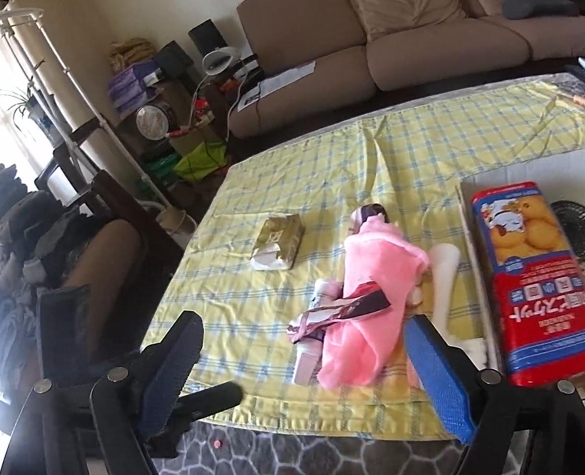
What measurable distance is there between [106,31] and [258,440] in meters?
2.402

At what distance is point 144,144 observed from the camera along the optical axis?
5.606 feet

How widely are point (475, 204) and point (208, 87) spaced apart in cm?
119.6

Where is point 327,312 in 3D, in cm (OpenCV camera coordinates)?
(2.8, 6.0, 22.7)

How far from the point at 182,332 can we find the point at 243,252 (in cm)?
32.7

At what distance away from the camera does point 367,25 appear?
1112 mm

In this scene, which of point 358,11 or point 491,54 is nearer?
point 491,54

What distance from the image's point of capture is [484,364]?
149 mm

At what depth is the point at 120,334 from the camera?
736mm

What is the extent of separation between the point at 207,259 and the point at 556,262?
0.443 m

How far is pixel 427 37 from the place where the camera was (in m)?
0.848

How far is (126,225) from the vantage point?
86.8cm

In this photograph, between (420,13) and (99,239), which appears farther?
(420,13)

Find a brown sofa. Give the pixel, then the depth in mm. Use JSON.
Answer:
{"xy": [405, 27], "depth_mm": 1037}

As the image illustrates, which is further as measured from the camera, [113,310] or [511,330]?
[113,310]

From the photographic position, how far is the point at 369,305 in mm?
207

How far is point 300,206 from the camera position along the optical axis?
435 mm

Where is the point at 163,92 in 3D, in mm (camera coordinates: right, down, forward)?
(-794, -875, 1513)
